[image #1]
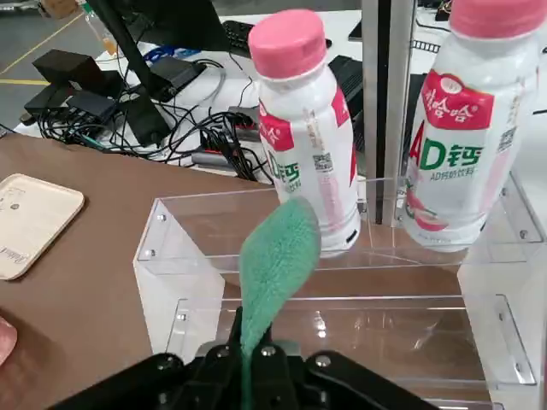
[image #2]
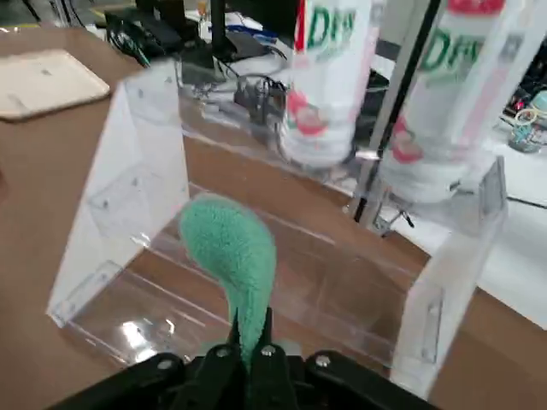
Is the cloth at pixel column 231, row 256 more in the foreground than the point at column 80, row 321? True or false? True
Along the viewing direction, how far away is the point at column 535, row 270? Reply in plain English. I'd say 480 mm.
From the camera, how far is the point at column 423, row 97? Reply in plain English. That's 223 mm.
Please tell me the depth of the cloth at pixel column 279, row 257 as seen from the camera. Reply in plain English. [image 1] Estimated at 150 mm.
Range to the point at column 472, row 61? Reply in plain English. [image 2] Roughly 193 mm from the viewpoint.
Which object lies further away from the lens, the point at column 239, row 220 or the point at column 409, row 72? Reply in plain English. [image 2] That would be the point at column 409, row 72.
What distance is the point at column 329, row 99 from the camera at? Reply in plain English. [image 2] The point at column 329, row 99 sits about 247 mm away.
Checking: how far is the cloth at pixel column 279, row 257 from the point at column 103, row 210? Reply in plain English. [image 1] ~647 mm
